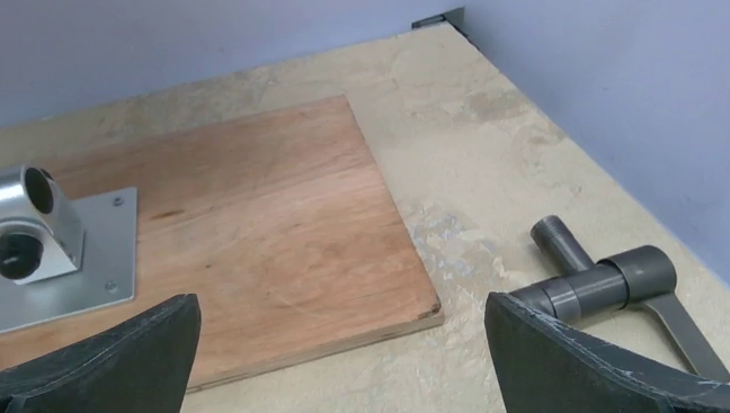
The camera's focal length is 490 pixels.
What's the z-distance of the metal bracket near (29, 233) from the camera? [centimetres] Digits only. 26.1
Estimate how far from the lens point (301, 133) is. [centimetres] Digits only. 38.4
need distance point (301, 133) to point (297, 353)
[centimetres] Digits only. 18.6
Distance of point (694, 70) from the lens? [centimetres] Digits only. 30.2
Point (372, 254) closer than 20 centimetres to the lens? no
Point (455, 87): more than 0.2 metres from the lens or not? yes
